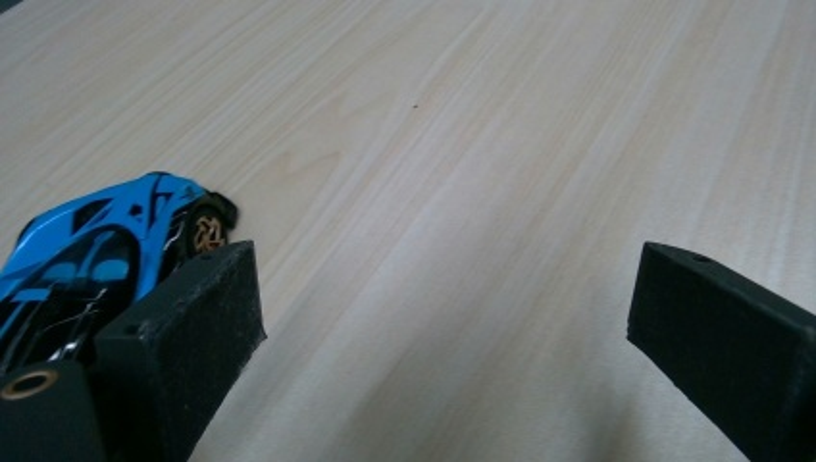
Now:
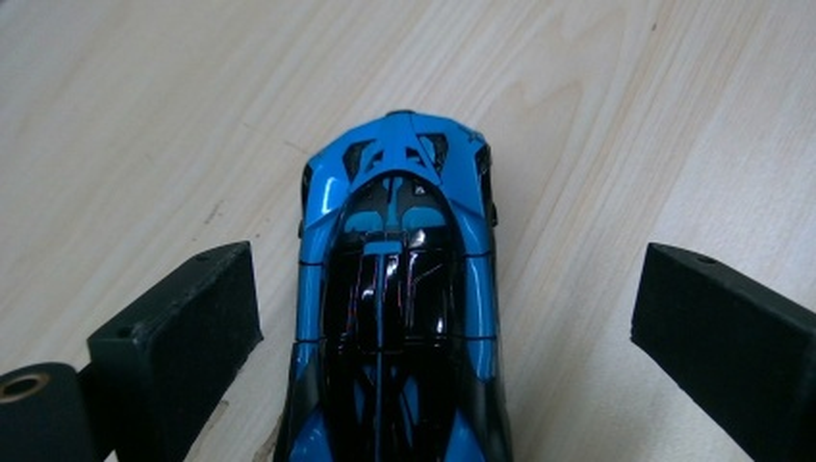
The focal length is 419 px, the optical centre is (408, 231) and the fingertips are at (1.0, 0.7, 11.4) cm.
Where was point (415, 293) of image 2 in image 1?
[36, 342]
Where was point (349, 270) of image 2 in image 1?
out of view
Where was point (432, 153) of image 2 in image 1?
[159, 210]
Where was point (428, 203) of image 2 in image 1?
[122, 255]
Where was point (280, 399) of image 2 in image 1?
out of view
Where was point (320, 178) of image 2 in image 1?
[42, 232]
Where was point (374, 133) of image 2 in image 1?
[118, 192]
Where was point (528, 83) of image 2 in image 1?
[296, 153]
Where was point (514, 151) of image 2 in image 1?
[263, 213]
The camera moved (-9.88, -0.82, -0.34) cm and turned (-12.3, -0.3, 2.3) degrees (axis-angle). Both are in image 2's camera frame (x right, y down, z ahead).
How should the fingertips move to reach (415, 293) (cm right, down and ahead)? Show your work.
In image 1: (36, 342)
Lens distortion: small
Without the rotation = (36, 342) rotated by (12.3, 0.3, -2.3) degrees = (56, 263)
Disparity in x = 56 - 415 = -359 px
Pixels from centre = 56 - 408 = -352 px
Depth = (focal length × move right - pixels from centre × move ahead) / disparity = (419 × (-9.88) - (-352) × (-0.34)) / (-359) = (-4139.72 - 119.68) / (-359) = -4259.4 / (-359) = 11.9 cm
Right of the camera = (x - centre x) × depth / focal length = (415 - 408) × 11.9 / 419 = 0.2 cm
Down from the camera = (y - centre y) × depth / focal length = (293 - 231) × 11.9 / 419 = 1.8 cm
Offset = (right, down, depth) - fingertips = (0.2, 1.8, 11.9) - (1.0, 0.7, 11.4) = (-0.8, 1.1, 0.5) cm
Would closing now pinch that exact spot? maybe
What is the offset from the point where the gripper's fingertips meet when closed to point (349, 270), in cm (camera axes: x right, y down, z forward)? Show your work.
In image 1: out of view, so can't triangulate
Estimated depth ≈ 12.2 cm
Right of the camera = (x - centre x) × depth / focal length = (349 - 408) × 12.2 / 419 = -1.7 cm
Down from the camera = (y - centre y) × depth / focal length = (270 - 231) × 12.2 / 419 = 1.1 cm
Offset = (right, down, depth) - fingertips = (-1.7, 1.1, 12.2) - (1.0, 0.7, 11.4) = (-2.7, 0.4, 0.8) cm
Would closing now pinch that exact spot? maybe
